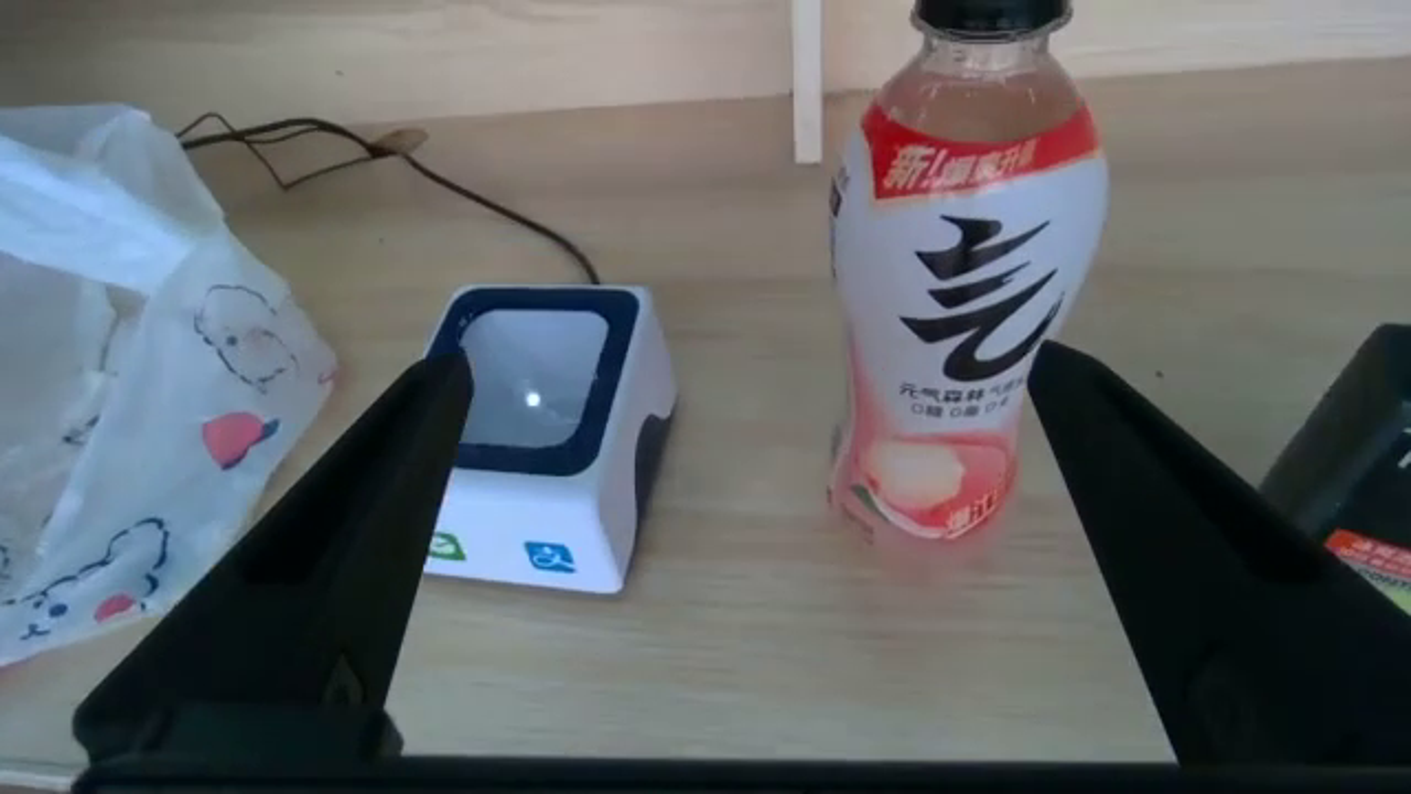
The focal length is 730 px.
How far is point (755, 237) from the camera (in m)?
0.45
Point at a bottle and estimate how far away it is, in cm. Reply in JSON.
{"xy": [966, 199], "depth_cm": 15.2}
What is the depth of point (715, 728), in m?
0.25
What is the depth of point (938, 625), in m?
0.27
